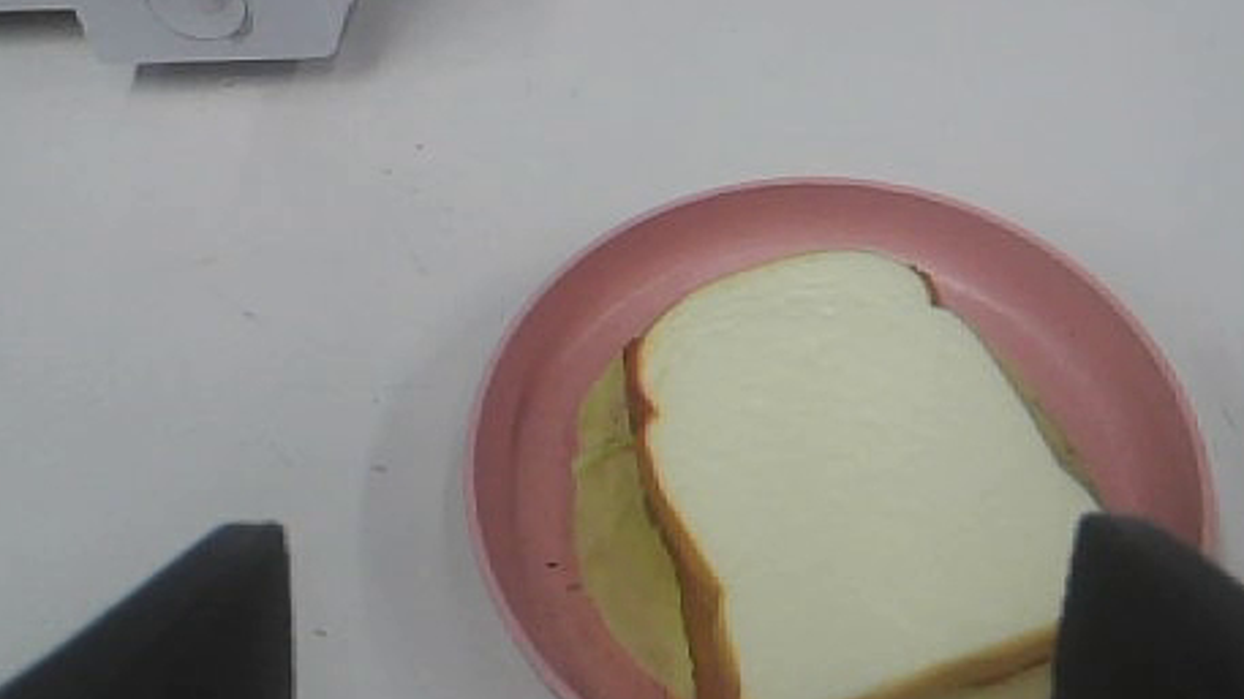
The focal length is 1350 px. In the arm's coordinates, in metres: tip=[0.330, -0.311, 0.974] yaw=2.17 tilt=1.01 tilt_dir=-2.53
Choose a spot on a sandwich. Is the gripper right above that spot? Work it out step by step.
Sandwich: at (853, 493)
Where the gripper would land: below the image
Offset right in the image ≈ 0.049 m
Offset up in the image ≈ 0.116 m
Image right, in the arm's axes = (cos(yaw), sin(yaw)) = (cos(2.17), sin(2.17)) = (-0.564, 0.826)
Image up, in the arm's axes = (-sin(yaw), cos(yaw)) = (-0.826, -0.564)
Move = offset right × image right + offset up × image up = 0.049 × (-0.564, 0.826) + 0.116 × (-0.826, -0.564) = (-0.123, -0.025) m
Goal = tip + move = (0.330, -0.311) + (-0.123, -0.025) = (0.207, -0.336) m
Length of the move = √((-0.123)² + (-0.025)²) = 0.126 m
Lined up (within 0.02 m)? 0.126 ≥ 0.02, so no
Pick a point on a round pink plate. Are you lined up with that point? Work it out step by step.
Round pink plate: at (553, 371)
Where the gripper would land: below the image
Offset right in the image ≈ -0.035 m
Offset up in the image ≈ 0.181 m
Image right, in the arm's axes = (cos(yaw), sin(yaw)) = (cos(2.17), sin(2.17)) = (-0.564, 0.826)
Image up, in the arm's axes = (-sin(yaw), cos(yaw)) = (-0.826, -0.564)
Move = offset right × image right + offset up × image up = -0.035 × (-0.564, 0.826) + 0.181 × (-0.826, -0.564) = (-0.130, -0.131) m
Goal = tip + move = (0.330, -0.311) + (-0.130, -0.131) = (0.200, -0.442) m
Length of the move = √((-0.130)² + (-0.131)²) = 0.185 m
Lined up (within 0.02 m)? 0.185 ≥ 0.02, so no
